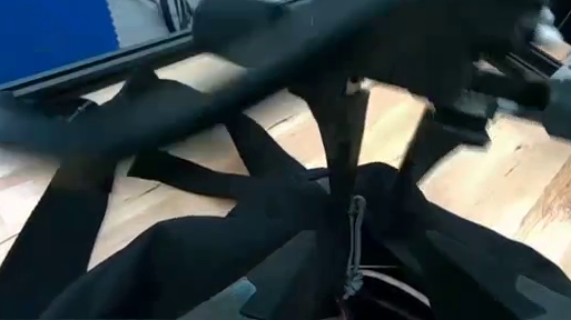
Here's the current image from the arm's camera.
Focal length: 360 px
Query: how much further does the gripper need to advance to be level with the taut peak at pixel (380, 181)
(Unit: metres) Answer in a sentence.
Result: To be level with the taut peak at pixel (380, 181), the gripper must still advance 0.115 metres.
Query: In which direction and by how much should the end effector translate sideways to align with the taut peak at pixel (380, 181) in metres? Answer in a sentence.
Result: I need to move sideways to line up with the taut peak at pixel (380, 181), and the move is 0.015 metres to the right.
